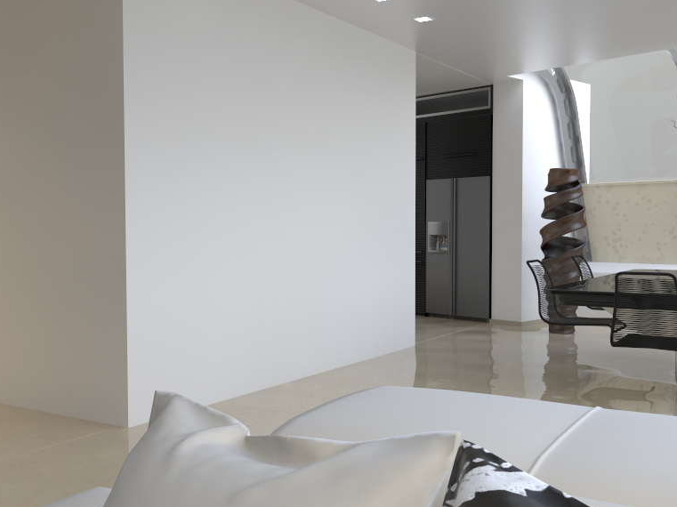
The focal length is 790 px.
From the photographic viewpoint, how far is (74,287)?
15.8ft

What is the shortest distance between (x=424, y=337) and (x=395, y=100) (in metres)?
2.58

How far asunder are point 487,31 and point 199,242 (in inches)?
136

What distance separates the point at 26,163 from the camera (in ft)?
16.5

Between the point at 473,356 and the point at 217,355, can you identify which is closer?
the point at 217,355

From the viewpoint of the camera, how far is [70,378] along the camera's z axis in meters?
4.87

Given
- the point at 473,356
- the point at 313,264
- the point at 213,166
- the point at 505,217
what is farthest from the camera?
the point at 505,217

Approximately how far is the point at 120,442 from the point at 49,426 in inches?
24.7

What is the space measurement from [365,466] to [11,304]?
4856 millimetres

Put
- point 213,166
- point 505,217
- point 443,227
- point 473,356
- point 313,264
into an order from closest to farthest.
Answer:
point 213,166
point 313,264
point 473,356
point 505,217
point 443,227

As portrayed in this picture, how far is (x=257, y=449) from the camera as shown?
1023 millimetres

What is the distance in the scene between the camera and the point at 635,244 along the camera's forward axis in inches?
386

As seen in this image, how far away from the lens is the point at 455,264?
10.0 m

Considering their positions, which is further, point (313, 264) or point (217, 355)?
point (313, 264)

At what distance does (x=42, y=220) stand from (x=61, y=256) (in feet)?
0.96

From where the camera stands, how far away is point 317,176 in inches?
248

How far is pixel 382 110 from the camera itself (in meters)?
7.22

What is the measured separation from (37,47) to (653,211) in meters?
7.33

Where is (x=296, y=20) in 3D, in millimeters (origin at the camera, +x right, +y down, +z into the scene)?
(-320, -1781, 6032)

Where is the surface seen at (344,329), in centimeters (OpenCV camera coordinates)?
(5, 65, 671)

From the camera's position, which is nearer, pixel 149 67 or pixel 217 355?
pixel 149 67

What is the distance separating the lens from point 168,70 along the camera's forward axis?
4864 millimetres

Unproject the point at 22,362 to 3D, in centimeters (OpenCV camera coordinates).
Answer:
(-207, 71, 512)
